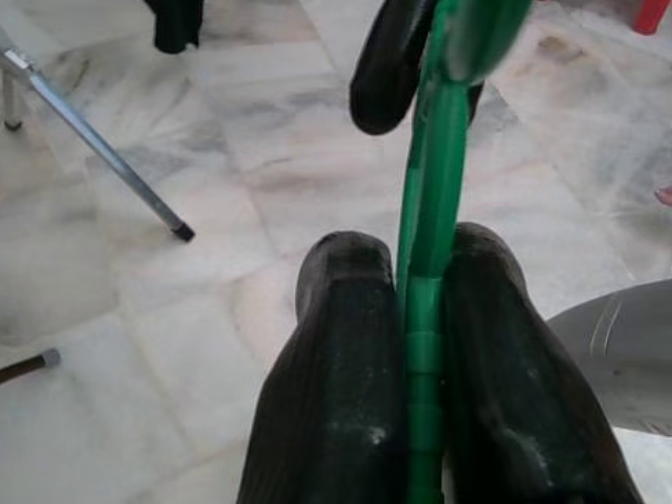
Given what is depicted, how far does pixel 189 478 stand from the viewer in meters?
0.810

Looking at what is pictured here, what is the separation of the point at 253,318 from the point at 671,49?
1149 millimetres

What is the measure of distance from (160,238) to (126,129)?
26.7 centimetres

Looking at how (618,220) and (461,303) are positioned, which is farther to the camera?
(618,220)

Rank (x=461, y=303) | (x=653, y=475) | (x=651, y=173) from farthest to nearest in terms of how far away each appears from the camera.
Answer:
(x=651, y=173) → (x=653, y=475) → (x=461, y=303)

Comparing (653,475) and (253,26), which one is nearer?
(653,475)

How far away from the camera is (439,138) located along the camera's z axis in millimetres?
71

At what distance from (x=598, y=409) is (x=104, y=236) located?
1.019 m

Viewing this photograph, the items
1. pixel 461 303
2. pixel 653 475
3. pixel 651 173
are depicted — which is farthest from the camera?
pixel 651 173

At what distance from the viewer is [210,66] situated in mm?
1184

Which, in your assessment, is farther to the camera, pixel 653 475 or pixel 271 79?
pixel 271 79

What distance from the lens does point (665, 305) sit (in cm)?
32.2

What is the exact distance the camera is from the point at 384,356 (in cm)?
6.4

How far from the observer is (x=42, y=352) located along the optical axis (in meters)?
0.871

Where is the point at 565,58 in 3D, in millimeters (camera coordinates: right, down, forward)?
(521, -439, 1217)

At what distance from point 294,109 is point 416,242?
1095 mm

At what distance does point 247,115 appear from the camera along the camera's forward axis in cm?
111.9

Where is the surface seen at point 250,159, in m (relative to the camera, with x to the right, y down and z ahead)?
(-0.162, -0.178, 1.069)

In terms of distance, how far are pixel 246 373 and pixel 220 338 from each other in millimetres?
71

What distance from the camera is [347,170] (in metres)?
1.058

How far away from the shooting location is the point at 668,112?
45.53 inches

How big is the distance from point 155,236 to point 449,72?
0.977 m

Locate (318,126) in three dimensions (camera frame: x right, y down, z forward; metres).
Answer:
(-0.035, -0.252, 1.108)
